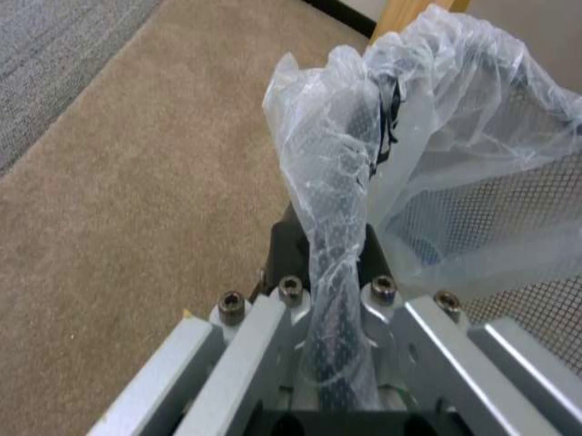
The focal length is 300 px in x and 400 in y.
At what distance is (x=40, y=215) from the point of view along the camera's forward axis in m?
0.378

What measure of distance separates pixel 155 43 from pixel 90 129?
0.247 m

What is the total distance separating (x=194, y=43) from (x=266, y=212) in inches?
15.62

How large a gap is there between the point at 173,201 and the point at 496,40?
42.6 centimetres

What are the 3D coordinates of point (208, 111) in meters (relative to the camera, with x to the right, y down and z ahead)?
(-0.161, -0.162, 0.585)

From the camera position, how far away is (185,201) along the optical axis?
0.462 m

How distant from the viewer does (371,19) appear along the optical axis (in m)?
1.063

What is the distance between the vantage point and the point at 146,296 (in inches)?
14.69

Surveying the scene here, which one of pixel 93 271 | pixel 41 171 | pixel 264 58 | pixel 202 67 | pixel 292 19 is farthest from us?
pixel 292 19

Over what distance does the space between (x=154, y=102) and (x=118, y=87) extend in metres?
0.065

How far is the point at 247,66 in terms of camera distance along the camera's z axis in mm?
712

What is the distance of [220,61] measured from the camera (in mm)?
686

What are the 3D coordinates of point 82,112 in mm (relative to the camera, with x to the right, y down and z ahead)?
(-343, -133, 480)

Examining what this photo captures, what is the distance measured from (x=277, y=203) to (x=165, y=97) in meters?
0.271

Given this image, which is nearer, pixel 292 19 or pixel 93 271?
pixel 93 271

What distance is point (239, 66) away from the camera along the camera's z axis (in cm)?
70.4

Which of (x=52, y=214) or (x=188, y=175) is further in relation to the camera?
(x=188, y=175)

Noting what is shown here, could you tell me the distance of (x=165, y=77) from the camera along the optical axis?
1.941 feet

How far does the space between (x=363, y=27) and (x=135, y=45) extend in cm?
80.3

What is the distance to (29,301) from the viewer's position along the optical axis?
1.077 ft

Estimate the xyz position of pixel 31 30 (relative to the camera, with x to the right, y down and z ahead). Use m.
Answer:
(-0.476, -0.262, 0.535)

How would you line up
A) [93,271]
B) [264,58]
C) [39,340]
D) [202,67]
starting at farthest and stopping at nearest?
1. [264,58]
2. [202,67]
3. [93,271]
4. [39,340]

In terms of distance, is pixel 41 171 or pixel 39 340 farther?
pixel 41 171
